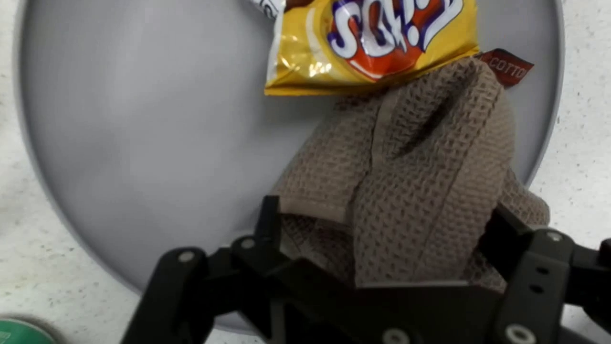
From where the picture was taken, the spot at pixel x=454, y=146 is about 5.5 inches away.
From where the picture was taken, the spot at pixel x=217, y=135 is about 7.0 inches away.
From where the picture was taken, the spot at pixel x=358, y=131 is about 6.6 inches away.
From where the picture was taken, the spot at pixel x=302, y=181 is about 6.6 inches away.
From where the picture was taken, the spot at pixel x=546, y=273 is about 3.5 inches away.
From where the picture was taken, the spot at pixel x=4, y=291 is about 7.5 inches away.
